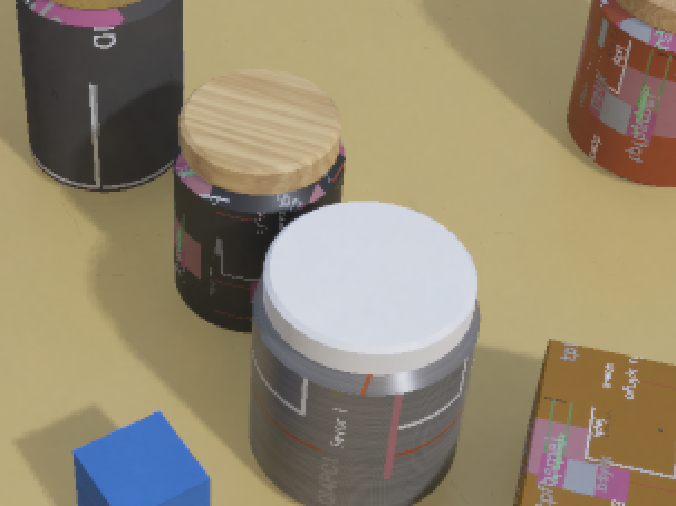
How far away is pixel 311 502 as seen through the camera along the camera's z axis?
23.92 inches

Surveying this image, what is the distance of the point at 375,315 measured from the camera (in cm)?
55.7

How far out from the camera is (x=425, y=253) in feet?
1.904

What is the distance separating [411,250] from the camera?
58.1cm

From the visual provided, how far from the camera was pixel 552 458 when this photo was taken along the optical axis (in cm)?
57.6

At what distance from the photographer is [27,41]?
68.4cm
